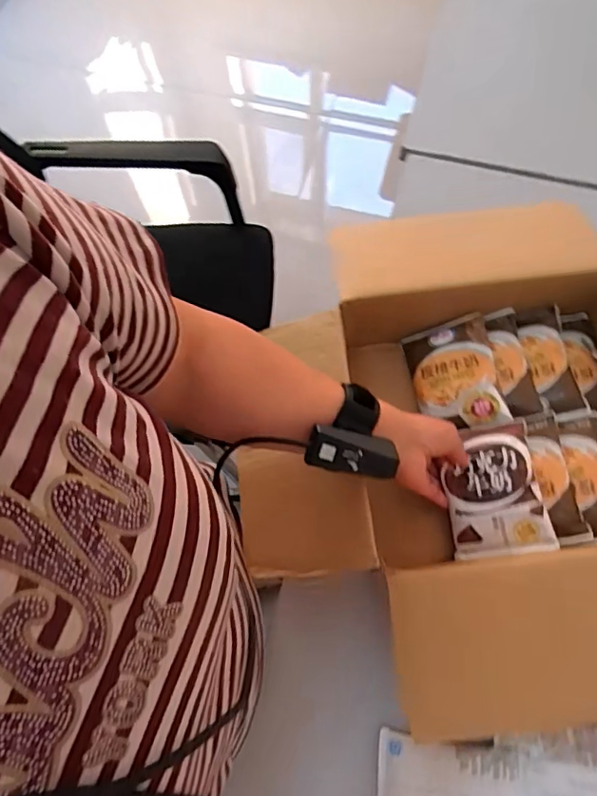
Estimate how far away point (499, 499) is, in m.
0.548
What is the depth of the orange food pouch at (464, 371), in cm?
60.9
